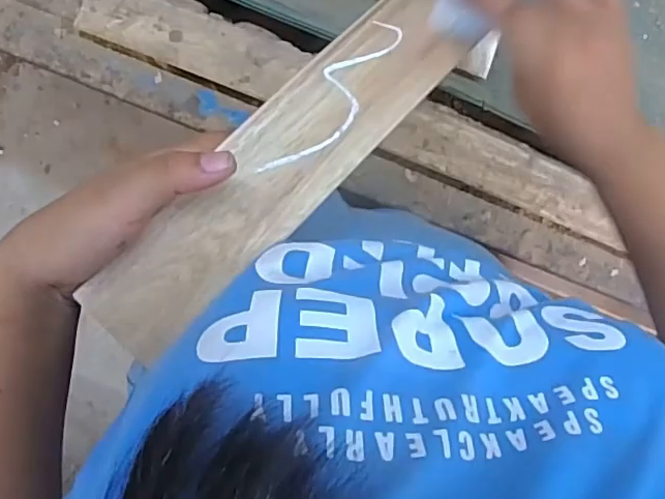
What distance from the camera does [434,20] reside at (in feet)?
1.131

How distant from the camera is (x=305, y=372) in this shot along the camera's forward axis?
0.224 metres

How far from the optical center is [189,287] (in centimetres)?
30.7

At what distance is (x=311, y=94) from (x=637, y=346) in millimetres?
206

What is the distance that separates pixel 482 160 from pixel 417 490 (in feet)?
1.310

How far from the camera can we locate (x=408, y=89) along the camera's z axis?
340 mm

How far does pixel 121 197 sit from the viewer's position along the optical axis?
0.901ft

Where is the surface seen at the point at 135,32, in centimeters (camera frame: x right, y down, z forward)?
(-16.8, -17.9, 49.4)

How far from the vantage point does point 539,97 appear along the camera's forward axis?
32.4cm

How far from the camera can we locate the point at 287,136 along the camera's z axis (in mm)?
323

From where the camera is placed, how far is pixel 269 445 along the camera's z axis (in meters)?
0.193

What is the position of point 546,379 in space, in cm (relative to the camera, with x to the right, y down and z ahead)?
(8.4, 5.3, 23.8)

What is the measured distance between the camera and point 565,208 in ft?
1.841

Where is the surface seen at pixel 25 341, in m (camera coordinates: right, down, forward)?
(-0.153, 0.047, 0.289)
